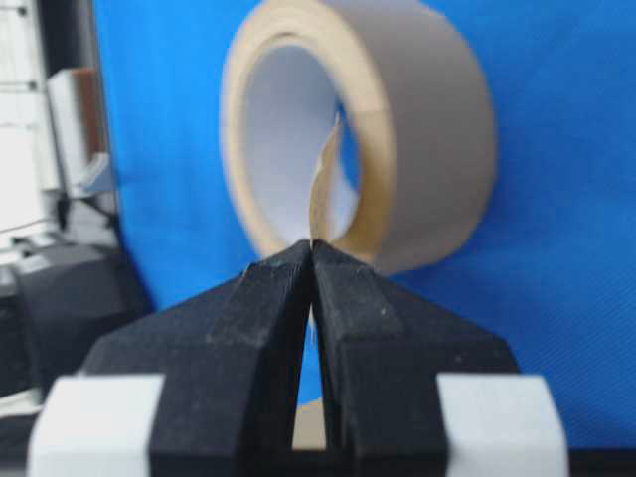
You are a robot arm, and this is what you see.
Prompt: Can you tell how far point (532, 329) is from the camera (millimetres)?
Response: 209 mm

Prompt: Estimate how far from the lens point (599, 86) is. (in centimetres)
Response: 17.5 cm

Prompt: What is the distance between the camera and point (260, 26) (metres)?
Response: 0.220 m

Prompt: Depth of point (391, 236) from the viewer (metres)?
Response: 0.189 m

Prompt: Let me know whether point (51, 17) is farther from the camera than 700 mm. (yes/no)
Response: no

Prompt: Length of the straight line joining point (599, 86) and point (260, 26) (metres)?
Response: 0.112 m

